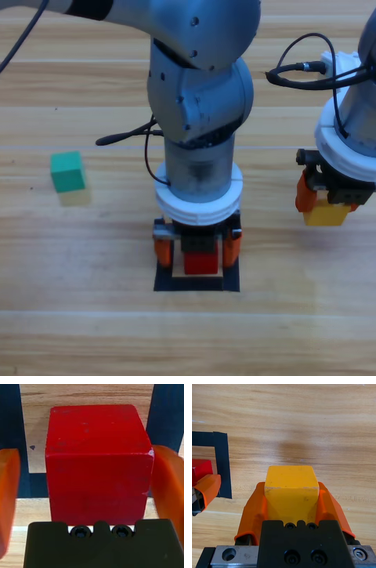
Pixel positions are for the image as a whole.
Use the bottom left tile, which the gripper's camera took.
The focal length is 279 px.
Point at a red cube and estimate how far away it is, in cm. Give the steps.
Location: (99, 460)
Endpoints: (46, 466), (152, 463)
Size in pixels = √((152 − 46)² + (466 − 463)²) = 106 px
True size ≈ 3.9 cm
Depth = focal length × true size / size in pixels = 279 × 3.9 / 106 = 10.3 cm
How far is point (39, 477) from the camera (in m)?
0.161
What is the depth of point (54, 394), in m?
0.131
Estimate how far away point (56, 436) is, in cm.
11.1
